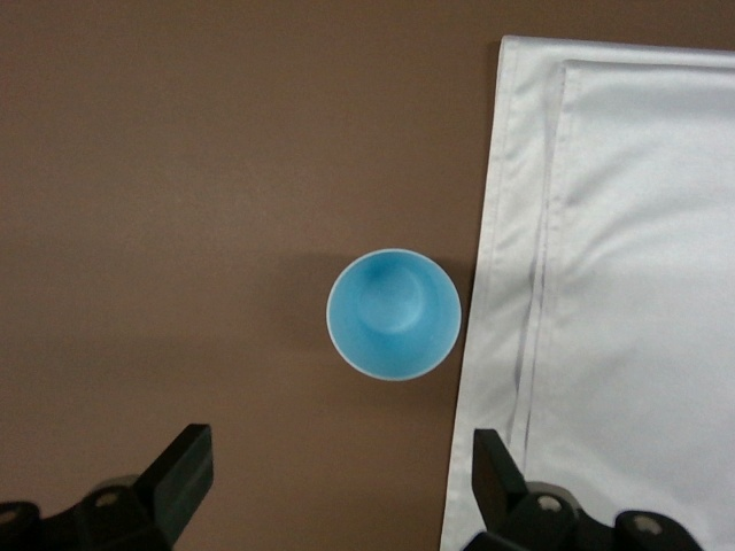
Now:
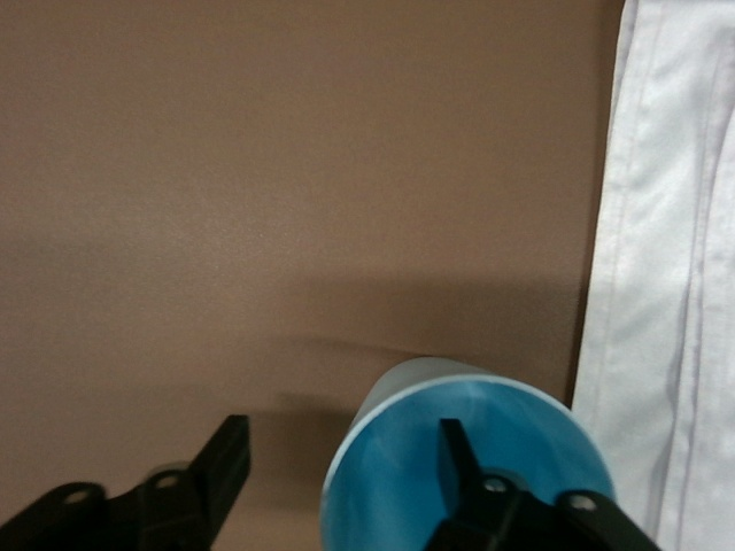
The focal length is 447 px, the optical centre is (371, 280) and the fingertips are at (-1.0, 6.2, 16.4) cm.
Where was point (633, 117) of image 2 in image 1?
[505, 116]
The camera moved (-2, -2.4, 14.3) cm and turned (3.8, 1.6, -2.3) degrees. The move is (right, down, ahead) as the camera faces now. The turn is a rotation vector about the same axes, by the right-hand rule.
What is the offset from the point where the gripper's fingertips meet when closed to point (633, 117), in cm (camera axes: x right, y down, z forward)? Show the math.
Match in image 1: (505, 116)
Lens distortion: small
With the camera's turn undone = (505, 116) rotated by (-3.8, -1.6, 2.3) degrees = (495, 155)
Shift in x = 495 - 633 = -138 px
Pixels from centre = 495 - 371 = 124 px
Depth = (focal length × move right - pixels from centre × move ahead) / shift = (447 × (-2) - 124 × 14.3) / (-138) = (-894 - 1773.2) / (-138) = -2667.2 / (-138) = 19.3 cm
Right of the camera ≈ 11.5 cm
Down from the camera ≈ -7.1 cm
Offset = (right, down, depth) - fingertips = (11.5, -7.1, 19.3) - (-1.0, 6.2, 16.4) = (12.5, -13.3, 2.9) cm
Between the fingers? no
